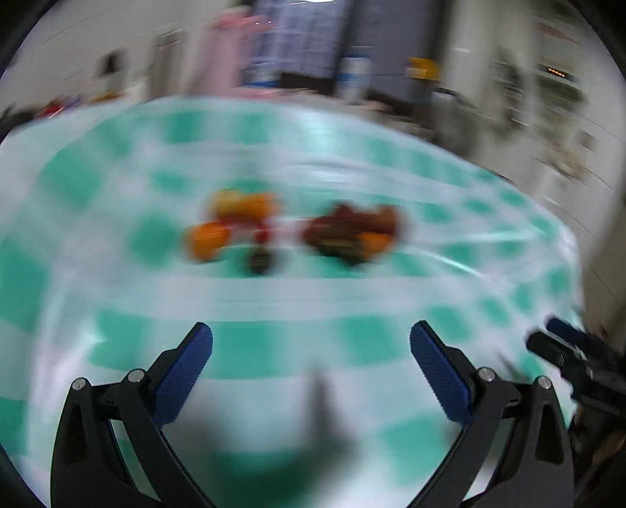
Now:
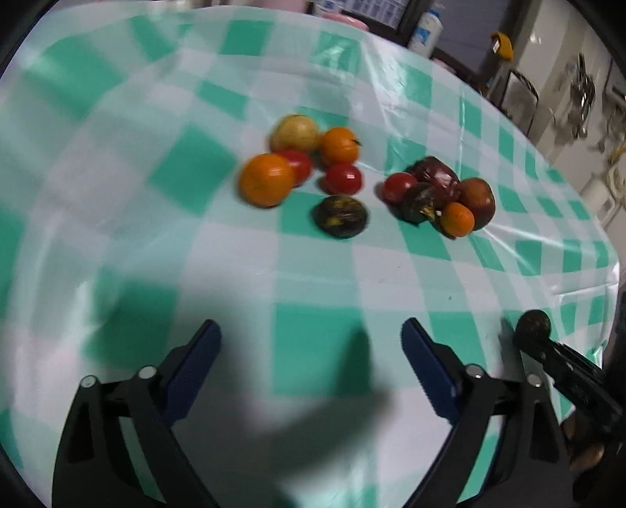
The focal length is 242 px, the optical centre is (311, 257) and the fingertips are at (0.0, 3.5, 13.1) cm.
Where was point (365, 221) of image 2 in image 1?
[287, 261]
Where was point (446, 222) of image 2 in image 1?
[360, 249]
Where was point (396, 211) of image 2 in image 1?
[317, 248]
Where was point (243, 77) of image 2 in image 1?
[188, 162]
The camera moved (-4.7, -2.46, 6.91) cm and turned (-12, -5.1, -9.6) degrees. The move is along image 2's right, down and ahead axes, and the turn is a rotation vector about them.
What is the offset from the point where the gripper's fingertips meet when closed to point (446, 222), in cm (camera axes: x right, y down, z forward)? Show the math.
Match in image 1: (360, 249)
Lens distortion: too large to triangulate
Depth by eye ≈ 22.8 cm
Right of the camera ≈ 14.4 cm
Down from the camera ≈ -3.8 cm
From the fingertips = (right, down, depth) − fingertips = (14.4, -3.8, 22.8) − (0.0, 3.5, 13.1) = (14.4, -7.3, 9.7) cm
Is that point where the fingertips would close? no
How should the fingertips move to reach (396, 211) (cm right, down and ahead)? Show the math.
Match in image 1: (317, 248)
Lens distortion: too large to triangulate
Depth by eye ≈ 23.7 cm
Right of the camera ≈ 8.9 cm
Down from the camera ≈ -4.8 cm
From the fingertips = (right, down, depth) − fingertips = (8.9, -4.8, 23.7) − (0.0, 3.5, 13.1) = (8.9, -8.3, 10.6) cm
Is that point where the fingertips would close? no
